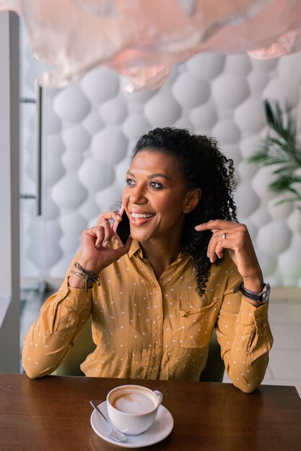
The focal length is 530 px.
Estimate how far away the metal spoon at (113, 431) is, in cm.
119.2
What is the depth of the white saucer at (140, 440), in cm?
122.0
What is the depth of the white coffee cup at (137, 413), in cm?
121.4
